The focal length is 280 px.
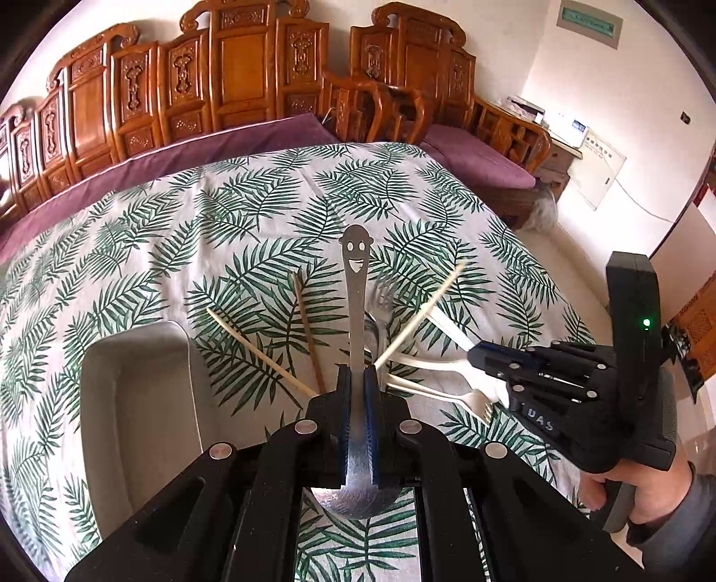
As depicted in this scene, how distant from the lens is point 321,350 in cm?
25.2

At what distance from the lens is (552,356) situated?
170 millimetres

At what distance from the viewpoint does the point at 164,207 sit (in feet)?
1.15

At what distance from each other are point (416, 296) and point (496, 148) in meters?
1.22

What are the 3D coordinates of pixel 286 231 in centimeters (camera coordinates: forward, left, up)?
(34.1, 9.3, 9.5)

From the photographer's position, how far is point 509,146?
99.4cm

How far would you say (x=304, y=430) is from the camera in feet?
0.25

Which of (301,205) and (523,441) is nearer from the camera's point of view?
(523,441)

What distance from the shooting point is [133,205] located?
13.64 inches

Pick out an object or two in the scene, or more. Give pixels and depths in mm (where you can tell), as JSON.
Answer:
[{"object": "table", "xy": [134, 233], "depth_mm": 305}, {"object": "smiley-handled metal spoon", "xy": [355, 286]}]

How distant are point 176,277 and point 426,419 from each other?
1.024ft

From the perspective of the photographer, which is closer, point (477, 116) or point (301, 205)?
point (301, 205)

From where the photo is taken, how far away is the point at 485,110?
1030 millimetres

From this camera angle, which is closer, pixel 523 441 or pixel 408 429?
pixel 408 429

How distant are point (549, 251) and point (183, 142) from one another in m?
1.91

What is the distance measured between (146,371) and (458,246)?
0.41m

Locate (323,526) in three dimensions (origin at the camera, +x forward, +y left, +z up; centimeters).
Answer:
(16.1, 2.7, -17.1)

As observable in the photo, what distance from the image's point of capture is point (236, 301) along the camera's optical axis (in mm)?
269
